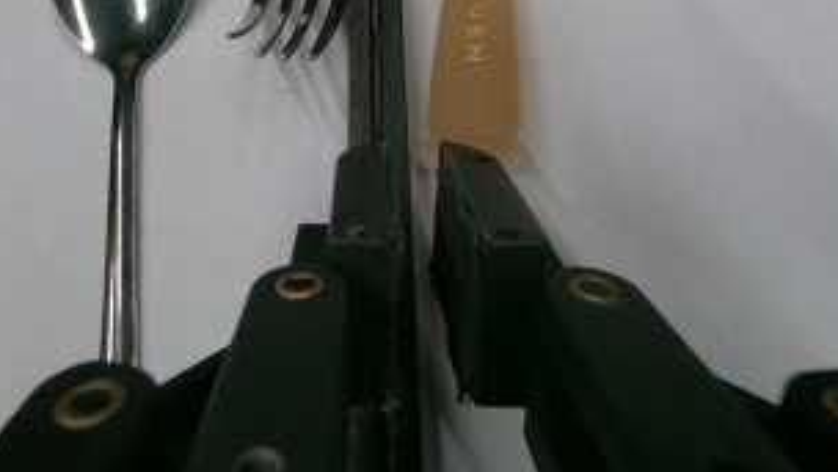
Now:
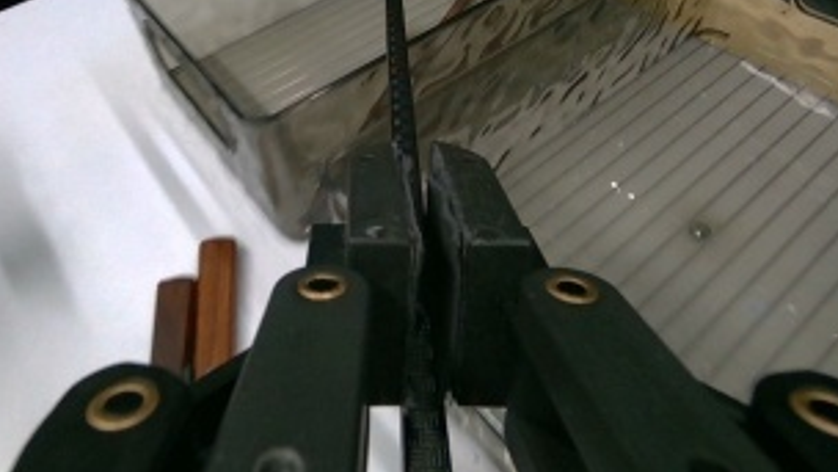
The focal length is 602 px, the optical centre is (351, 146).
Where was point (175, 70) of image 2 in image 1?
out of view
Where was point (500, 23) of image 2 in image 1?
out of view
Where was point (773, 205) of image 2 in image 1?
out of view
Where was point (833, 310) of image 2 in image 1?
out of view
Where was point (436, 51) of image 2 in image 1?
out of view
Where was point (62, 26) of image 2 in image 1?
out of view
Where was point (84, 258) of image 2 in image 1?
out of view
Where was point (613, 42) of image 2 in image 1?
out of view
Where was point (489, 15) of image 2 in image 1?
out of view
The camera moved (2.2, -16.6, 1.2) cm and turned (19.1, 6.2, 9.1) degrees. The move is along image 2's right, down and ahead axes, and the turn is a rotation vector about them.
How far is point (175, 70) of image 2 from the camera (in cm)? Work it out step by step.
In image 1: out of view, so can't triangulate
Depth by eye ≈ 29.6 cm
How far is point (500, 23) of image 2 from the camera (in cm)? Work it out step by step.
In image 1: out of view, so can't triangulate
Depth by eye ≈ 25.1 cm
